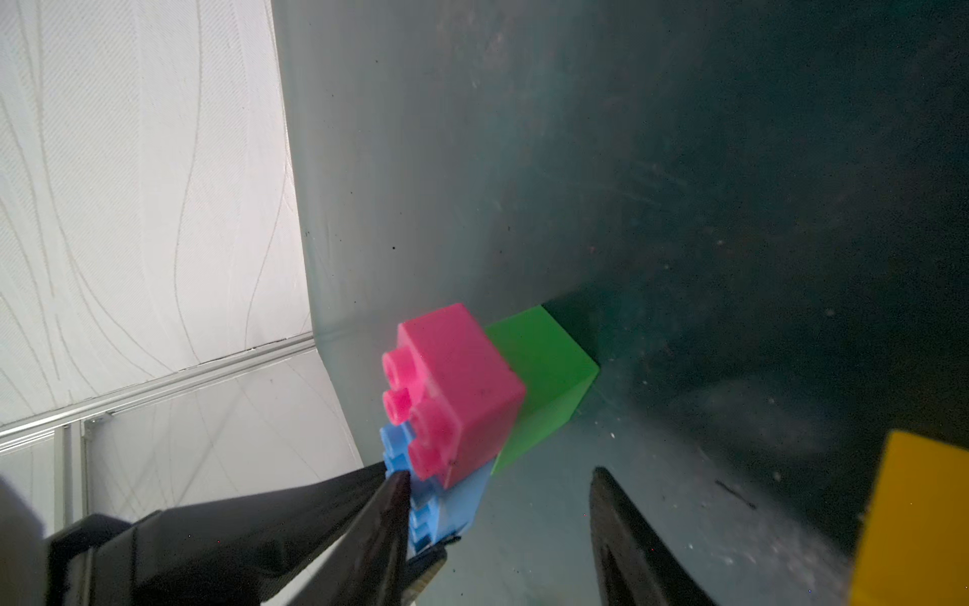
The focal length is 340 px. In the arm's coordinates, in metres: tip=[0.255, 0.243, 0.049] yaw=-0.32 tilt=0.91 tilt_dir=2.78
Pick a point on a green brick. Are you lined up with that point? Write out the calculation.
Green brick: at (546, 377)
Spot straight below the gripper: (593, 417)
Gap right in the picture ≈ -0.008 m
Gap up in the picture ≈ 0.020 m
Picture right, in the arm's axes = (cos(yaw), sin(yaw)) = (cos(-0.32), sin(-0.32)) = (0.949, -0.315)
Picture up, in the arm's axes = (-sin(yaw), cos(yaw)) = (0.315, 0.949)
Move = gap right × picture right + gap up × picture up = -0.008 × (0.949, -0.315) + 0.020 × (0.315, 0.949) = (-0.001, 0.022) m
Goal = tip + move = (0.255, 0.243) + (-0.001, 0.022) = (0.254, 0.265) m
Length of the move = √((-0.001)² + 0.022²) = 0.022 m
Lined up (within 0.02 m)? 0.022 ≥ 0.02, so no
